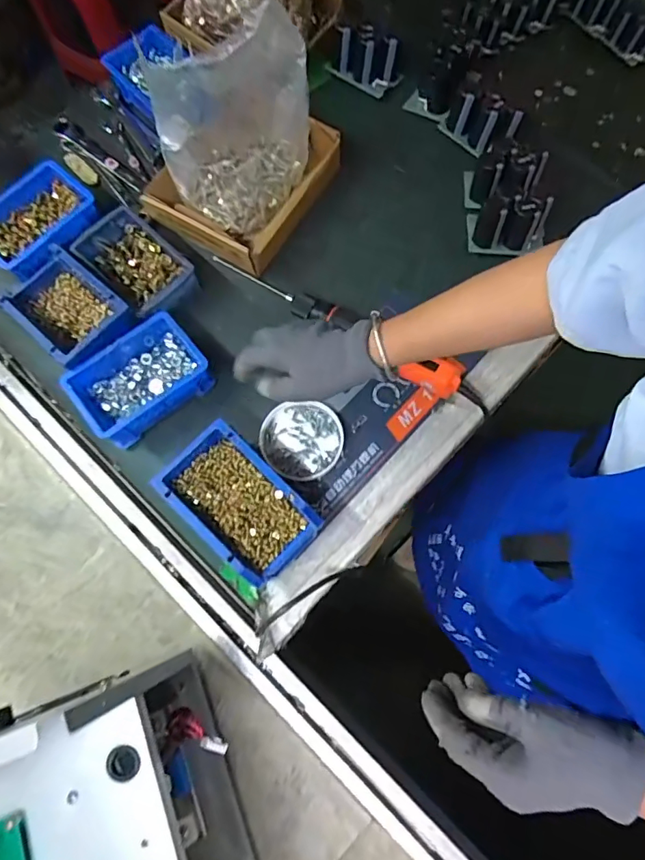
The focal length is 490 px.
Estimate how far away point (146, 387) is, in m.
0.57
